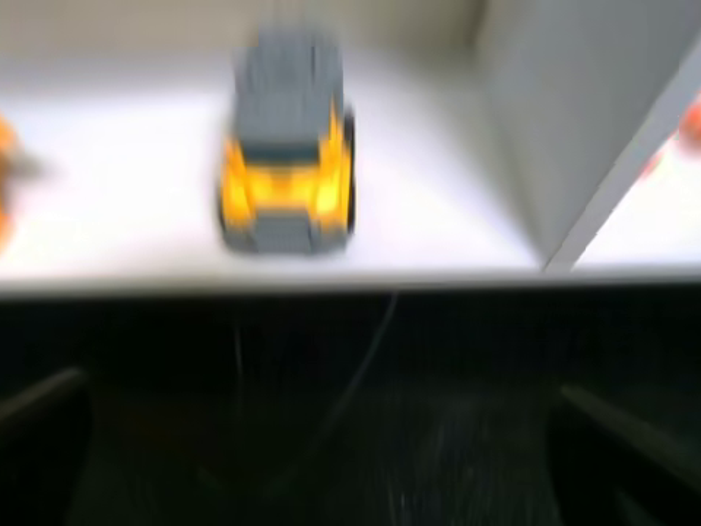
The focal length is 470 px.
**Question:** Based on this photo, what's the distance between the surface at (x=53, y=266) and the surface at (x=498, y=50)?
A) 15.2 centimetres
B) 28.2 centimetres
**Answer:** B) 28.2 centimetres

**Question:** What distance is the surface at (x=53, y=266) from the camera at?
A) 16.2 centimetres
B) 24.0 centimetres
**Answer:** B) 24.0 centimetres

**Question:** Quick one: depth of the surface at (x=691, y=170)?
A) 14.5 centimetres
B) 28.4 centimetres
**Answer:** B) 28.4 centimetres

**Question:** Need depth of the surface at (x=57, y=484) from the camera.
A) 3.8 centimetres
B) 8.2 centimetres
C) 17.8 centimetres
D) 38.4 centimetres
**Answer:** B) 8.2 centimetres

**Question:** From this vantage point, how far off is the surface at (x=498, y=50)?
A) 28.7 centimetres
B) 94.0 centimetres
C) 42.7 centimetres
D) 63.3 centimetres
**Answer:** A) 28.7 centimetres

